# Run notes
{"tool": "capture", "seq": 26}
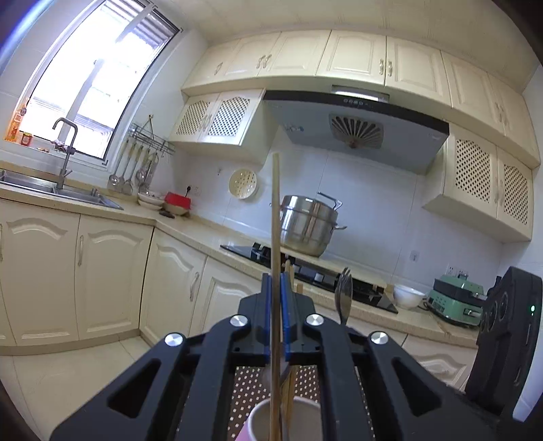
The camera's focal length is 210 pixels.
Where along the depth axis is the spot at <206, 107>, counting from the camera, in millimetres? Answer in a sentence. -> Measured from the camera, the spot at <206, 107> is 1324 mm away.
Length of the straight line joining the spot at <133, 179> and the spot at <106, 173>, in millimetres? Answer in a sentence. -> The 3D distance between the spot at <133, 179> and the spot at <106, 173> comes to 237 mm.
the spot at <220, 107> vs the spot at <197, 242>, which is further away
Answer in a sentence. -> Of the spot at <220, 107> and the spot at <197, 242>, the one farther from the camera is the spot at <220, 107>.
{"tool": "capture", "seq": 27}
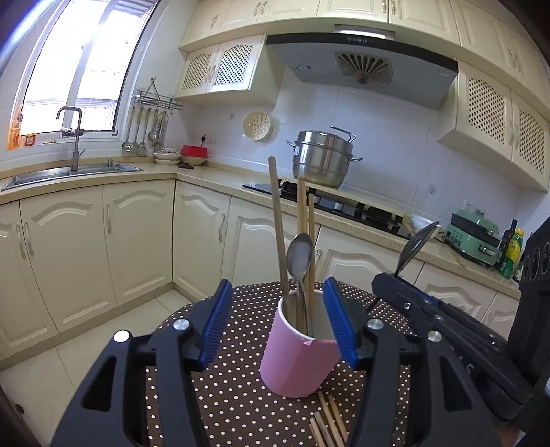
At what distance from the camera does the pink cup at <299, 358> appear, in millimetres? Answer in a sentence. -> The estimated depth of the pink cup at <299, 358> from the camera is 163 mm.
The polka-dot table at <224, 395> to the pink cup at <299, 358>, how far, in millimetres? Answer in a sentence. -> The direct distance between the polka-dot table at <224, 395> and the pink cup at <299, 358> works out to 103 mm.
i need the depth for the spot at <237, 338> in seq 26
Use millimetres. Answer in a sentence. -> Measured from the camera, the spot at <237, 338> in seq 26 is 72 mm away.
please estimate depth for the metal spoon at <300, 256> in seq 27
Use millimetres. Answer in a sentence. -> The distance from the camera to the metal spoon at <300, 256> in seq 27 is 208 mm.
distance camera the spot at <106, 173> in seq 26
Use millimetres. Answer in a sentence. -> The range from the camera to the spot at <106, 173> in seq 26 is 1057 mm.
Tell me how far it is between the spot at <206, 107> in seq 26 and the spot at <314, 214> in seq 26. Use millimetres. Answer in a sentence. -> The real-world distance between the spot at <206, 107> in seq 26 and the spot at <314, 214> in seq 26 is approximately 1156 mm.
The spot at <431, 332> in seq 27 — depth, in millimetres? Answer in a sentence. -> The distance from the camera to the spot at <431, 332> in seq 27 comes out to 61 mm.
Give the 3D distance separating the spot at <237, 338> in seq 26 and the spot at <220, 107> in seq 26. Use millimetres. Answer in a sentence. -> The vector from the spot at <237, 338> in seq 26 to the spot at <220, 107> in seq 26 has a length of 1528 mm.
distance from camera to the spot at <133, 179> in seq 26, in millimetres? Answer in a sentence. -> The distance from the camera to the spot at <133, 179> in seq 26 comes out to 1266 mm.
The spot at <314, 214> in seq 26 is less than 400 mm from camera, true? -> No
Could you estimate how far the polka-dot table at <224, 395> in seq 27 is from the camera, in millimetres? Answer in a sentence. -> The distance between the lens and the polka-dot table at <224, 395> in seq 27 is 173 mm.
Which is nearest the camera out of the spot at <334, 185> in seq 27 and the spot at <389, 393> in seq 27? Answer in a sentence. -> Looking at the spot at <334, 185> in seq 27 and the spot at <389, 393> in seq 27, what sits nearer the lens is the spot at <389, 393> in seq 27.
